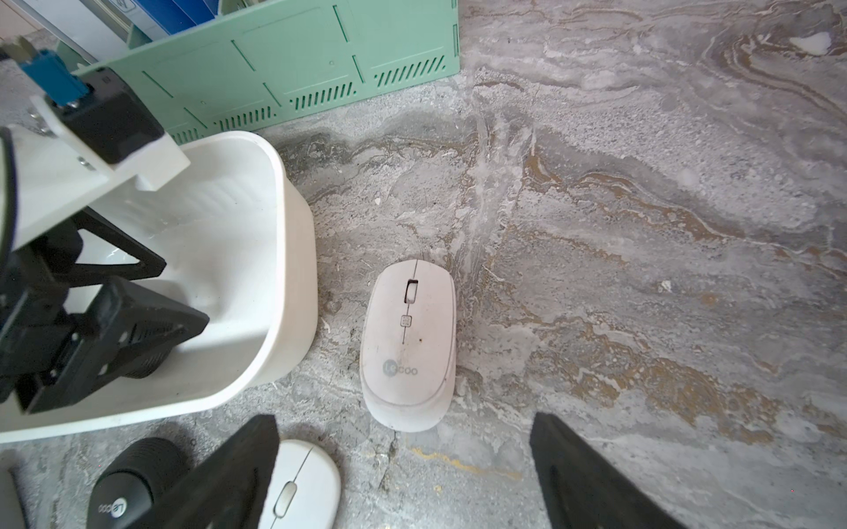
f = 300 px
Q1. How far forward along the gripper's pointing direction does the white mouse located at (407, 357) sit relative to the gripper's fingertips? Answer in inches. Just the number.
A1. 2.7

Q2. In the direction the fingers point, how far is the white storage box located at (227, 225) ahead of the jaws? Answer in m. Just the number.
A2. 0.189

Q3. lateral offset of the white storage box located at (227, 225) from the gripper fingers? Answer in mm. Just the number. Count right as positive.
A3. -163

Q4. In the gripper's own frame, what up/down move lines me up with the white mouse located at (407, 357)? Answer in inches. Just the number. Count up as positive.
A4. -1.5

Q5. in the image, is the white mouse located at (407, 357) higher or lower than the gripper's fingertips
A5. Higher.

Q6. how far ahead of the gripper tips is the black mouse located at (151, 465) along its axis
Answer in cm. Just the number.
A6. 5.5

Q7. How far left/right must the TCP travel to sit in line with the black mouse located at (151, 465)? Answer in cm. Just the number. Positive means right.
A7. -17.0

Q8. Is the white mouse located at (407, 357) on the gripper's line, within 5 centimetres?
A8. Yep.

